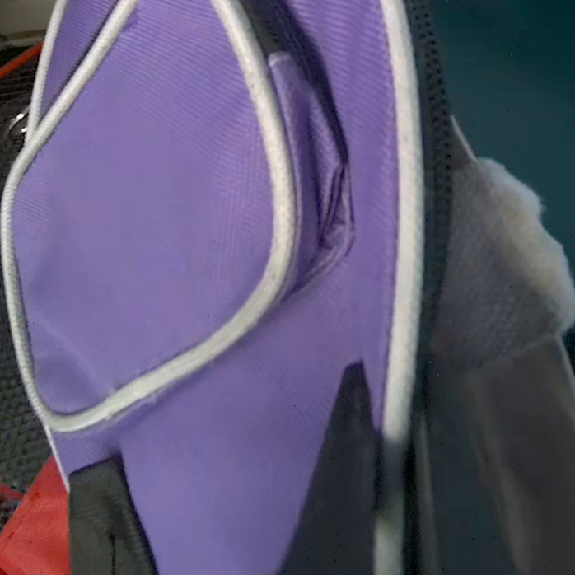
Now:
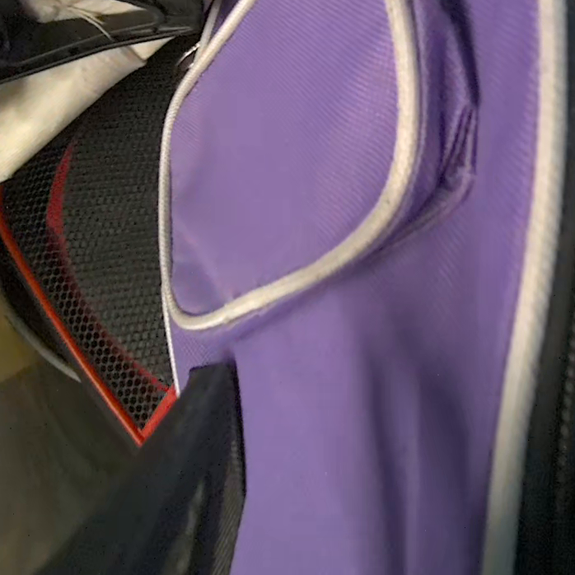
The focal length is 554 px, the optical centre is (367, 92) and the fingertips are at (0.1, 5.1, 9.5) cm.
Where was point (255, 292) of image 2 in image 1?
[140, 380]
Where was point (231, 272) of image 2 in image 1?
[109, 362]
